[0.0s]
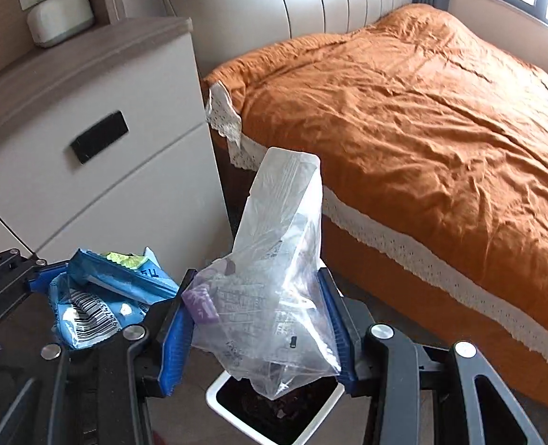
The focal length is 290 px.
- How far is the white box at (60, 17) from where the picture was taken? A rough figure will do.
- The estimated depth of the white box at (60, 17) from the camera is 299 mm.
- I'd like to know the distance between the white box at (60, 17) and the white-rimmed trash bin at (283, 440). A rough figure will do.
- The white-rimmed trash bin at (283, 440) lies at a distance from the white box at (60, 17) of about 854 mm.
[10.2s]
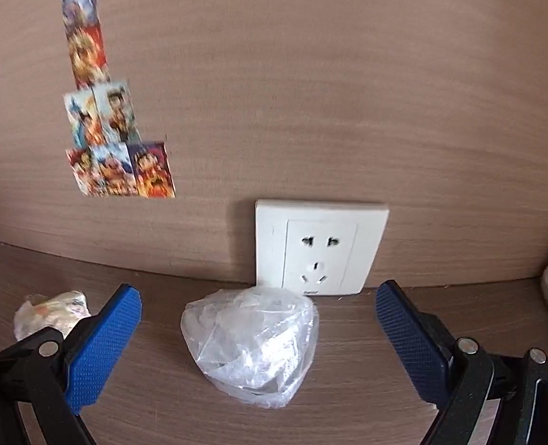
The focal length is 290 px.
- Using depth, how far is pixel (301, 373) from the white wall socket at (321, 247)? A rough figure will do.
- The distance of pixel (301, 373) from the white wall socket at (321, 247) is about 83 mm.
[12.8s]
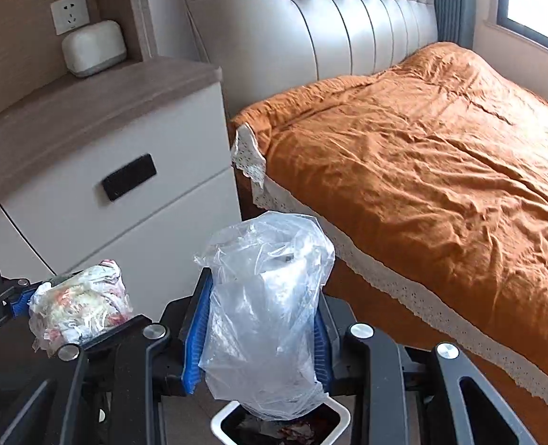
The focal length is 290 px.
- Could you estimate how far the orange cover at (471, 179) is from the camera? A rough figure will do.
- The z-distance from the camera to the orange cover at (471, 179) is 581 mm.
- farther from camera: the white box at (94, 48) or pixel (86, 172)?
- Of the white box at (94, 48) and pixel (86, 172), the one with the larger depth is the white box at (94, 48).
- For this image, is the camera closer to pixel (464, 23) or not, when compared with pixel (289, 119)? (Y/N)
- N
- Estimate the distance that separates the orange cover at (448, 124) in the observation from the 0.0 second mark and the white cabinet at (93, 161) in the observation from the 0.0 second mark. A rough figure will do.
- A straight line from the orange cover at (448, 124) in the observation from the 0.0 second mark to the white cabinet at (93, 161) in the observation from the 0.0 second mark would be 741 mm long.
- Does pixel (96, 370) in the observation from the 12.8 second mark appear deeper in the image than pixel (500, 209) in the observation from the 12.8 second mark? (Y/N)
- N
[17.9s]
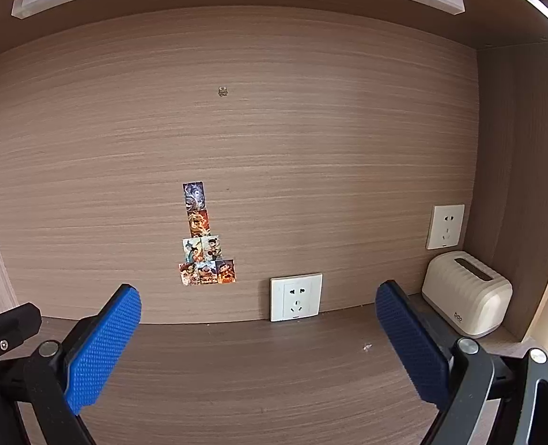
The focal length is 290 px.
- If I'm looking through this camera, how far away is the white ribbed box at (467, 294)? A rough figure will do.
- The white ribbed box at (467, 294) sits 388 mm from the camera.
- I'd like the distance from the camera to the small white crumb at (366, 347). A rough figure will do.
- The camera sees the small white crumb at (366, 347) at a depth of 409 mm.
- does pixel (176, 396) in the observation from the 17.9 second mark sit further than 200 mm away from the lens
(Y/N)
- Y
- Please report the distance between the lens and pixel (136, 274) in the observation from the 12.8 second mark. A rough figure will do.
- The distance between the camera and pixel (136, 274) in the observation from the 12.8 second mark comes out to 434 mm.
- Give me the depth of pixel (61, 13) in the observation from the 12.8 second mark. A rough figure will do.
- The distance from the camera to pixel (61, 13) in the observation from the 12.8 second mark is 378 mm.
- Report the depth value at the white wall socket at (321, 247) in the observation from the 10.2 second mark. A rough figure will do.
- From where the picture was taken, the white wall socket at (321, 247) in the observation from the 10.2 second mark is about 192 mm away.
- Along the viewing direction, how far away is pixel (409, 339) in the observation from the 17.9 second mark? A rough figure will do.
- The distance from the camera to pixel (409, 339) in the observation from the 17.9 second mark is 84 mm.
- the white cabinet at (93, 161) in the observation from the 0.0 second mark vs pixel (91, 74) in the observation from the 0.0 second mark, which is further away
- Ranking the white cabinet at (93, 161) in the observation from the 0.0 second mark and pixel (91, 74) in the observation from the 0.0 second mark by depth, the farther comes out as the white cabinet at (93, 161) in the observation from the 0.0 second mark.
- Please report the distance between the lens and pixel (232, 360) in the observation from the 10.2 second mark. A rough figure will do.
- Along the camera's viewing axis, pixel (232, 360) in the observation from the 10.2 second mark is 139 mm out.
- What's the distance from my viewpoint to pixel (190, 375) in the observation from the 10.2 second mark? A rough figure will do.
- Along the camera's viewing axis, pixel (190, 375) in the observation from the 10.2 second mark is 171 mm out.
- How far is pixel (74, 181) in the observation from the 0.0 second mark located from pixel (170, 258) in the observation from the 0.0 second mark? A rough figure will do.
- From pixel (74, 181) in the observation from the 0.0 second mark to pixel (170, 258) in the observation from the 0.0 second mark it is 278 mm.
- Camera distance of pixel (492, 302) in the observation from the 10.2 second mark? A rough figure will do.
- Pixel (492, 302) in the observation from the 10.2 second mark appears at a camera distance of 209 mm.
